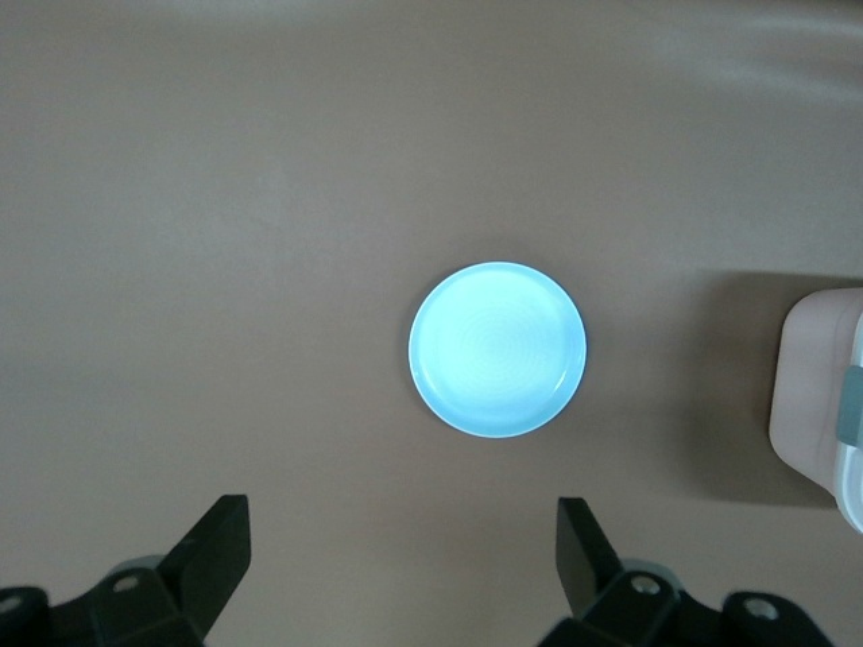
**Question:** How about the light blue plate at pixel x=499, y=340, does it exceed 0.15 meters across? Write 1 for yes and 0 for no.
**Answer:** 1

